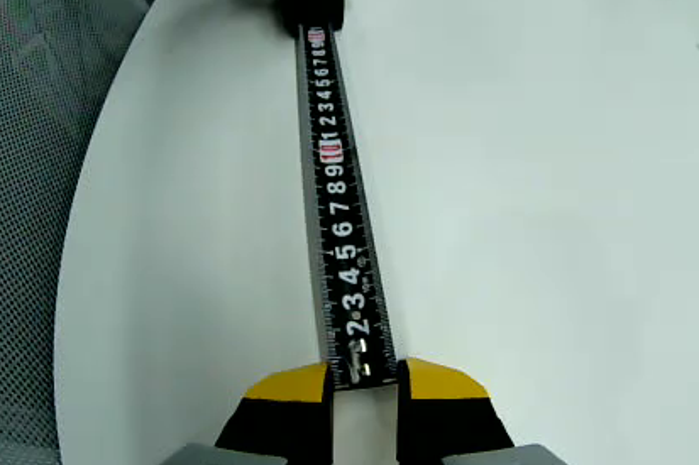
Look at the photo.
Determine whether the black tape measure is narrower than 0.01 metres.
no
